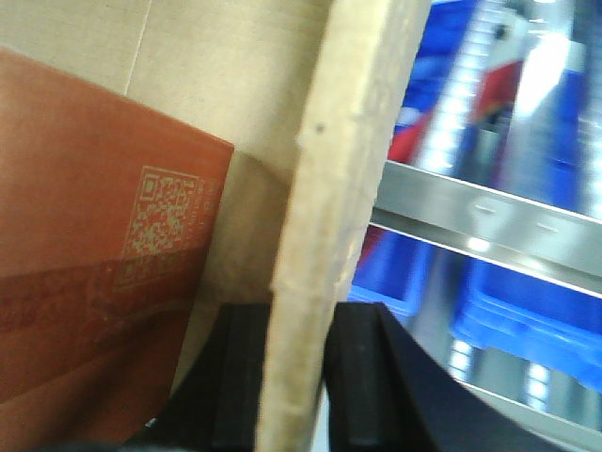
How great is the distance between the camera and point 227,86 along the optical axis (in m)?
0.25

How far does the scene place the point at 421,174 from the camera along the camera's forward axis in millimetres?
406

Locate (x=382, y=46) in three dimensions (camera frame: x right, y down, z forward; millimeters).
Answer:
(13, -25, 72)

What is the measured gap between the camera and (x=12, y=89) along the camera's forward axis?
0.09 m

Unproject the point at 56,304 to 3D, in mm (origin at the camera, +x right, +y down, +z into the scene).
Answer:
(-58, 23, 112)

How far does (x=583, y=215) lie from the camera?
1.327 ft

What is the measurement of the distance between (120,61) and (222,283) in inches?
5.60

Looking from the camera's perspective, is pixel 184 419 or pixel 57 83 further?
pixel 57 83

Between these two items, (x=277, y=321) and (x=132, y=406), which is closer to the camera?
(x=277, y=321)

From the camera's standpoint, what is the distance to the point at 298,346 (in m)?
0.07

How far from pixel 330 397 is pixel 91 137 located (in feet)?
0.25

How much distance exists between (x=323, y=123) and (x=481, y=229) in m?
0.38

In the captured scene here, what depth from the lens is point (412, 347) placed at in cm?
8.8

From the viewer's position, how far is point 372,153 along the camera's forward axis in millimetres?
97

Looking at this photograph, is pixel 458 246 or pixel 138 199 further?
pixel 458 246

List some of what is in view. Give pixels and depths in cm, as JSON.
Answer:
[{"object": "QR code", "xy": [160, 226], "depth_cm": 15.0}]

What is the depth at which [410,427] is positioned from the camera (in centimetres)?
6.9
